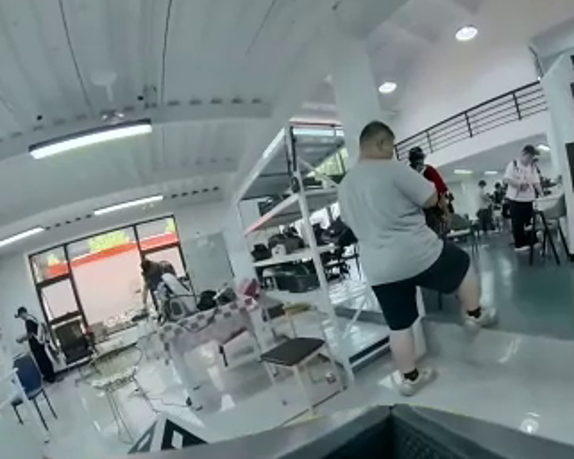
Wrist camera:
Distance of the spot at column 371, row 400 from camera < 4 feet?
No
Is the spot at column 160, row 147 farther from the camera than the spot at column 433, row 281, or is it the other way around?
Looks like the spot at column 160, row 147.
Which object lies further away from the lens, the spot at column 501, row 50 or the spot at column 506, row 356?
Farther: the spot at column 501, row 50
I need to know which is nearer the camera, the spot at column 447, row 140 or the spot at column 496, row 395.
Going with the spot at column 496, row 395.
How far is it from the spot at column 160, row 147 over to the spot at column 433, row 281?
Straight line: 12.4 feet.
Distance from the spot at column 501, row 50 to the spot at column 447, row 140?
~8.7 feet
